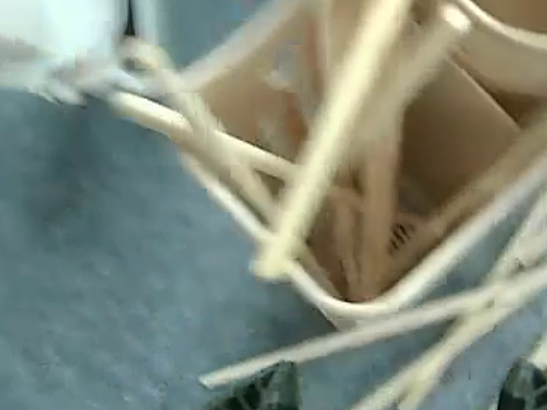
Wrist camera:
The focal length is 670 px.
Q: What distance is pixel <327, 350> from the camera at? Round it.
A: about 31 cm
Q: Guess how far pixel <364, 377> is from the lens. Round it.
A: about 31 cm
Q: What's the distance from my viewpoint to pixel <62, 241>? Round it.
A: about 33 cm
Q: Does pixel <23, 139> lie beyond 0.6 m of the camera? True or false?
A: false
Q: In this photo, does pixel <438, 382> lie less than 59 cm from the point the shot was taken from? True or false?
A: true
